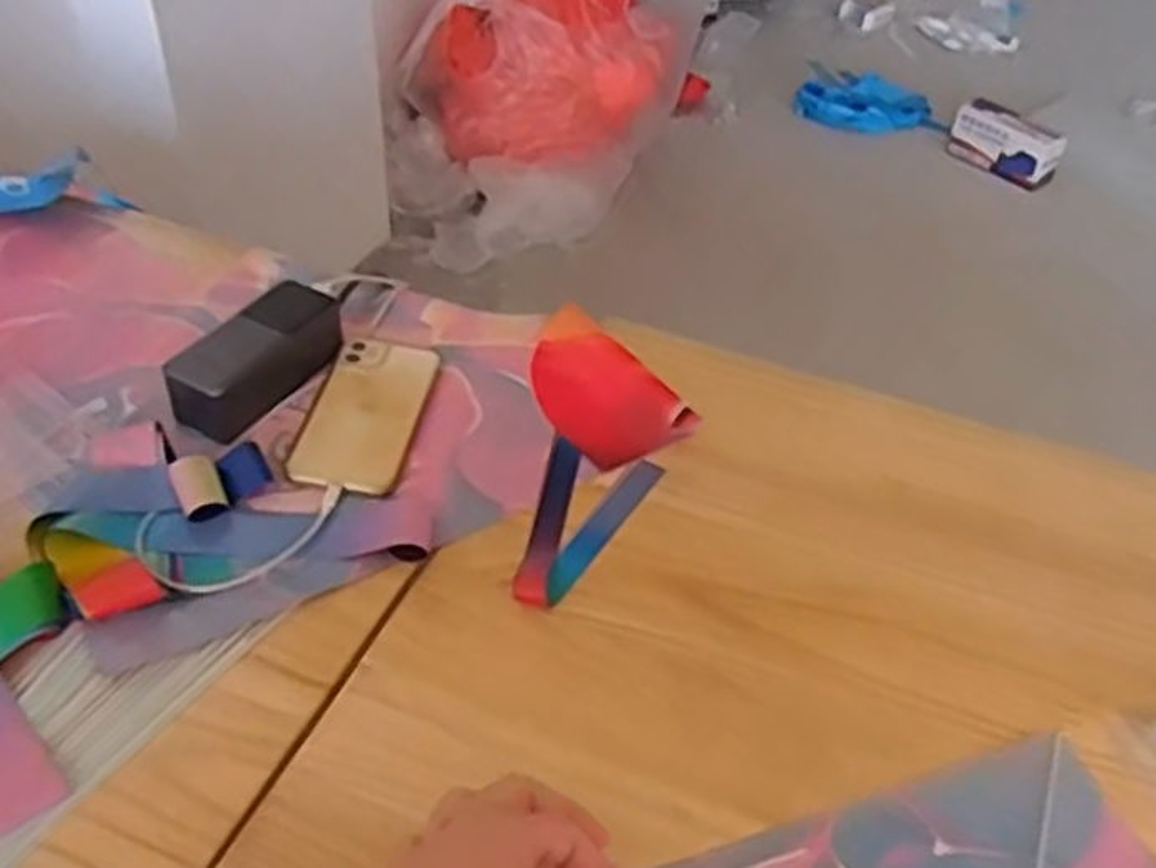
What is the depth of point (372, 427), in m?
0.770
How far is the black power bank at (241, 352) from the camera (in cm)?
78.3
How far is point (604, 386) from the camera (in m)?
0.800
